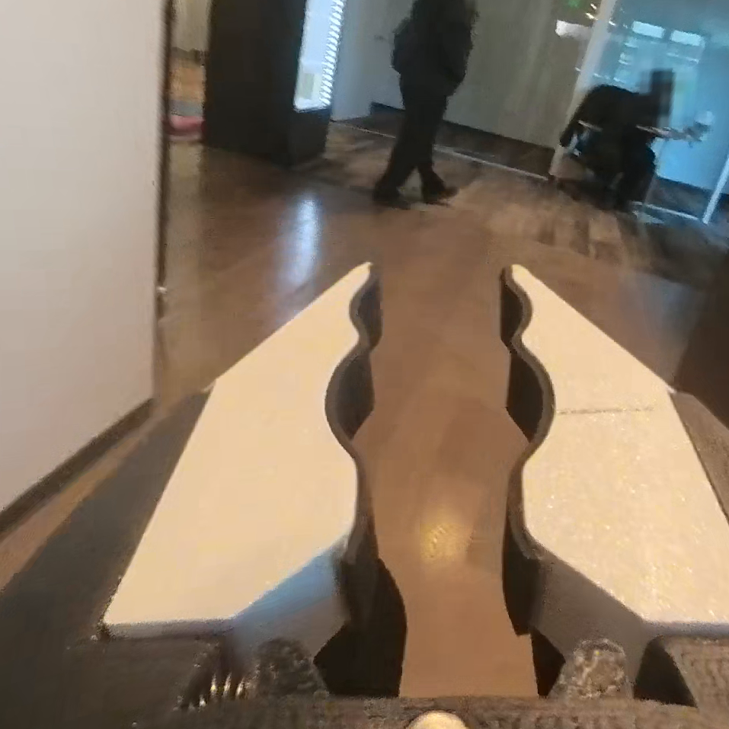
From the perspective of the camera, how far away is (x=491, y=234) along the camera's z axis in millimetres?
4003

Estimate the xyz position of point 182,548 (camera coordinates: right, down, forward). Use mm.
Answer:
(-20, 21, 76)

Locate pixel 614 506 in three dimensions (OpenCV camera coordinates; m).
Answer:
(0.031, 0.017, 0.074)

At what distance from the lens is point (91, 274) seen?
1.446m

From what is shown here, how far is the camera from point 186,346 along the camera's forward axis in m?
2.226

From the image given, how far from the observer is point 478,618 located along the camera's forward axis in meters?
1.411

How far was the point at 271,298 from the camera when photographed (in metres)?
2.671

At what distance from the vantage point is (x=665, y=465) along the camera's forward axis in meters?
0.078

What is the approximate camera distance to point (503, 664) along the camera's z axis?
1.322 metres

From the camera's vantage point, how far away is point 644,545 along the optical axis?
0.226ft

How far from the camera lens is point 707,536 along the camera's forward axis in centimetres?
6.9
